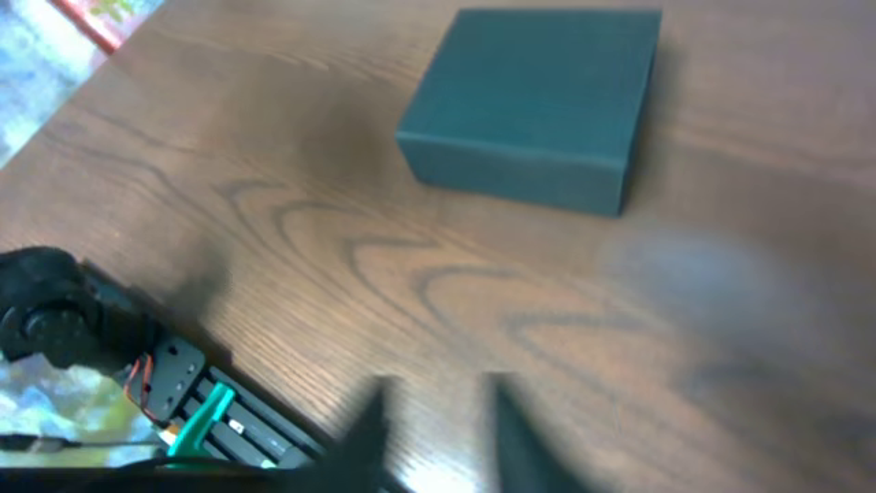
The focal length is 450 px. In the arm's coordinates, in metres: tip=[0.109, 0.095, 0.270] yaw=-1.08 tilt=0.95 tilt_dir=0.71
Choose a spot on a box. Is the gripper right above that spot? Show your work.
Box: at (518, 125)
Where the gripper would land: (542, 462)
Offset right in the image ≈ 0.013 m, ignoring height (the point only appears left of the landing spot because of the viewpoint)
Offset up in the image ≈ 0.252 m
Image right, in the arm's axes = (cos(yaw), sin(yaw)) = (cos(-1.08), sin(-1.08)) = (0.471, -0.882)
Image up, in the arm's axes = (-sin(yaw), cos(yaw)) = (0.882, 0.471)
Move = offset right × image right + offset up × image up = 0.013 × (0.471, -0.882) + 0.252 × (0.882, 0.471) = (0.228, 0.107) m
Goal = tip + move = (0.109, 0.095) + (0.228, 0.107) = (0.337, 0.202) m
Distance to move = √(0.228² + 0.107²) = 0.252 m
Lined up (within 0.02 m)? 0.252 ≥ 0.02, so no
